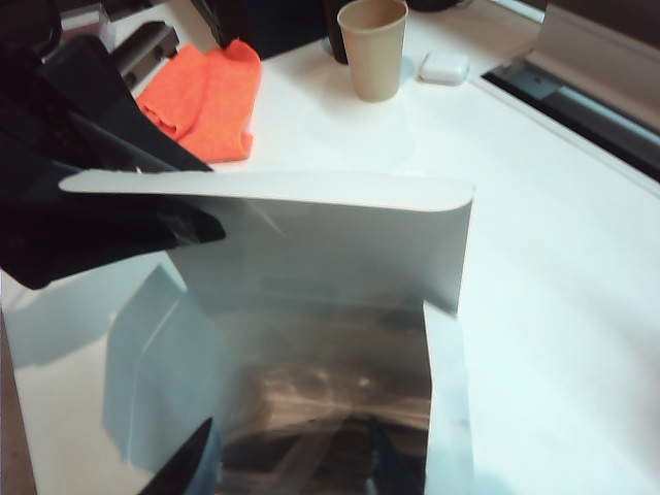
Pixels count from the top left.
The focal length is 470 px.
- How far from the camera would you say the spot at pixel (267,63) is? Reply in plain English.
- Roughly 64.3 cm from the viewpoint.
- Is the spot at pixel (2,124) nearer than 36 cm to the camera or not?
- yes
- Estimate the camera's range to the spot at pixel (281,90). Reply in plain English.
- It's 60.0 cm away.
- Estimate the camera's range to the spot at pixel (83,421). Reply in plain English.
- Maybe 35.5 cm.
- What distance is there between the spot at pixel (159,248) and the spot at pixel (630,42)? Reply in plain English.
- Roughly 53.3 cm.
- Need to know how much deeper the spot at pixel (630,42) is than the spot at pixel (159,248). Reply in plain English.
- 32.2 cm, approximately.
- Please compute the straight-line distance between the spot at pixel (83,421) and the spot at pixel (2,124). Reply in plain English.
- 27.1 cm
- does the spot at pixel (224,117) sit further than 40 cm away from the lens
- yes
